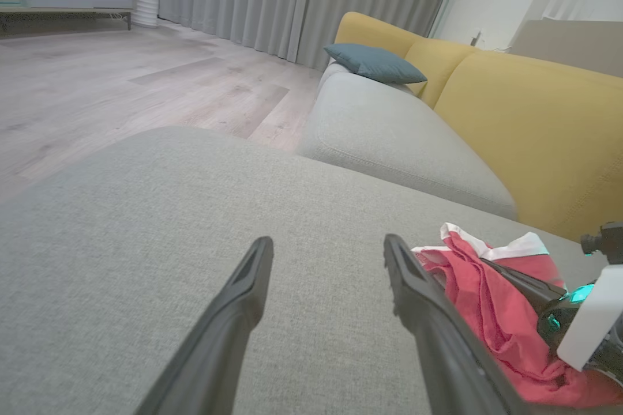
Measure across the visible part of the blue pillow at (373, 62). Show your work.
True size ≈ 65.5 cm
Edges: (326, 46), (426, 81)
Apparent size = √((426 - 326)² + (81 - 46)²) = 106 px
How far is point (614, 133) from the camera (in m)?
0.552
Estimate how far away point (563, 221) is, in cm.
63.2
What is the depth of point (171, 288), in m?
0.198
